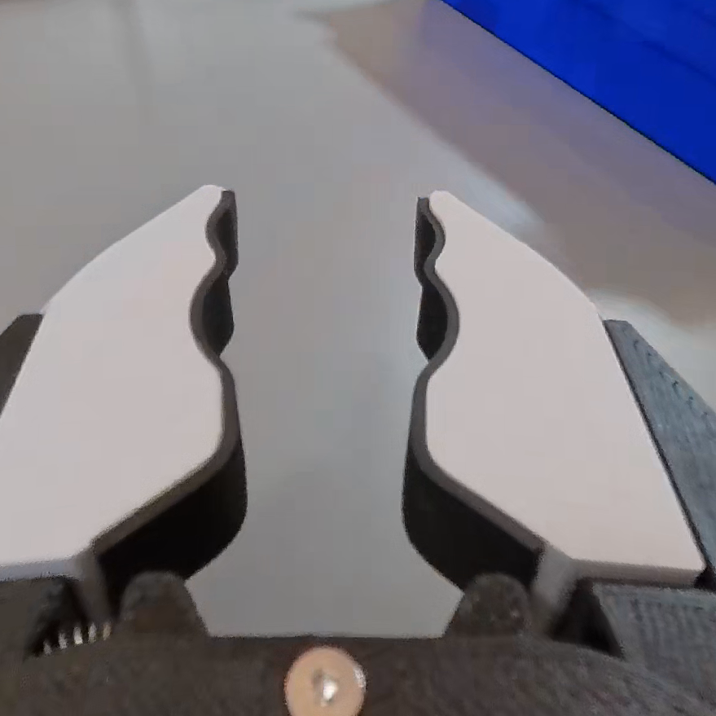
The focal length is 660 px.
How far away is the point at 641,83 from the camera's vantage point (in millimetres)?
376

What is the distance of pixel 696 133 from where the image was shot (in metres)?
0.369

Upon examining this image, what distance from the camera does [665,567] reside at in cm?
6.8

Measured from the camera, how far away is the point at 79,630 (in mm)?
68

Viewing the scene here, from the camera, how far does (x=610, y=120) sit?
1.310 feet

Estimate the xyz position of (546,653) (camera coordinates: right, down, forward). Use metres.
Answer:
(0.015, 0.022, 0.058)

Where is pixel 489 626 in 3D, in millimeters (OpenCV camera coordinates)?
(11, 22, 63)

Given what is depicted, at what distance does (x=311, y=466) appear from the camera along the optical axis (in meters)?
0.202

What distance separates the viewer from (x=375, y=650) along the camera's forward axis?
0.189 ft

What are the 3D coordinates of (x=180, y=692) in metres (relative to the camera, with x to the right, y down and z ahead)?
(-0.014, 0.024, 0.055)

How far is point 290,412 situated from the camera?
21.1cm

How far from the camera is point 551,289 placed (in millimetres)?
99
